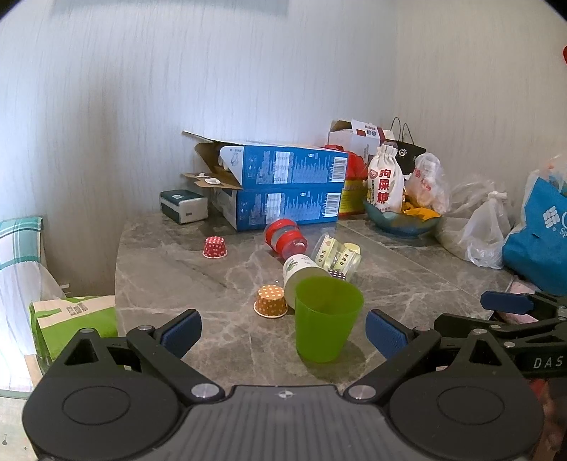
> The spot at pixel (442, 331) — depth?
147 mm.
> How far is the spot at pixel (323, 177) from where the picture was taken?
695 mm.
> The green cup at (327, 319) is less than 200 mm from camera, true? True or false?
False.
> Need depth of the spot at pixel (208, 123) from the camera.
744 mm.
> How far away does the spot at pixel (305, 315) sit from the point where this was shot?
257 mm.
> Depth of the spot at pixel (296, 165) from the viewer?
639 mm.
